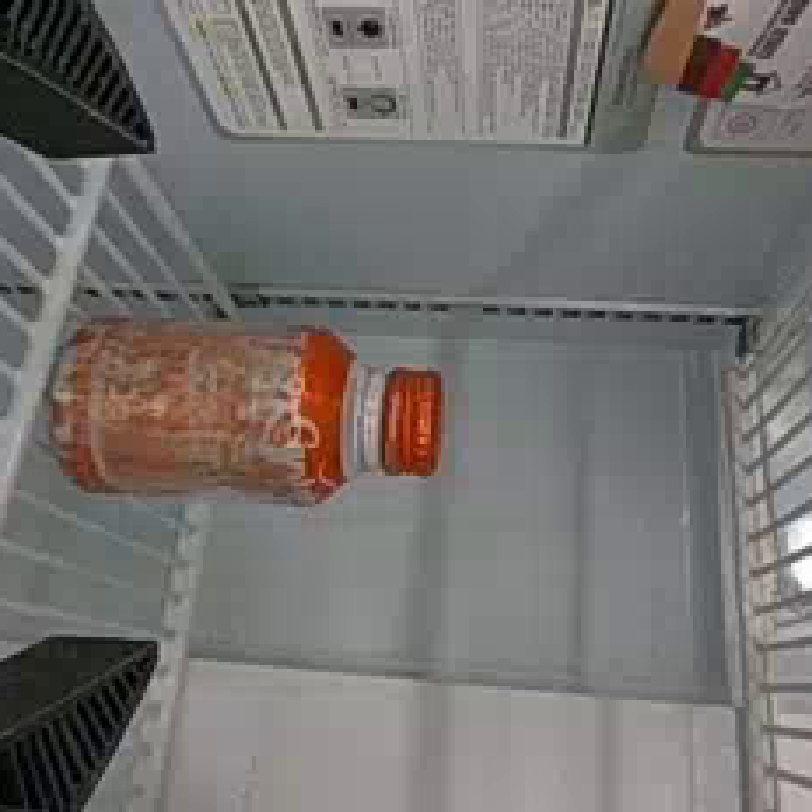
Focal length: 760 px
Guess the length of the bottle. about 12.9 centimetres
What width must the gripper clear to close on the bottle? about 5.4 centimetres
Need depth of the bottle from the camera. about 24.4 centimetres
